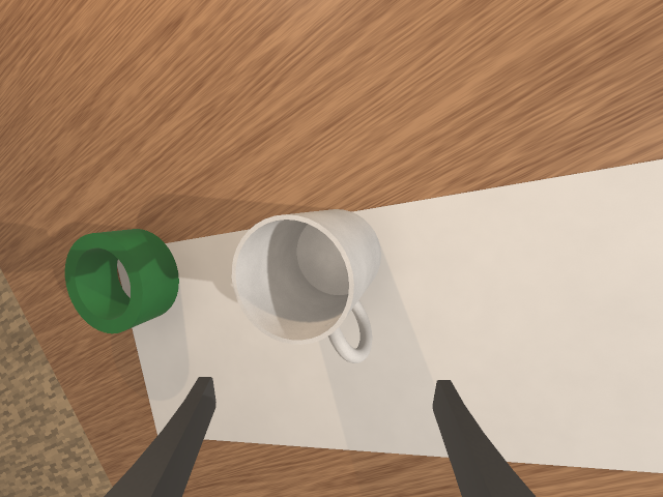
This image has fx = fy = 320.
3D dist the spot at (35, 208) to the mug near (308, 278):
38.3 centimeters
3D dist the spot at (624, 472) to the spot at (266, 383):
31.8 centimeters
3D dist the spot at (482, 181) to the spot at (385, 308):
13.4 centimeters
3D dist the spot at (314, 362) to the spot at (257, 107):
25.6 centimeters
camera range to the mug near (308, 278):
30.9 centimeters
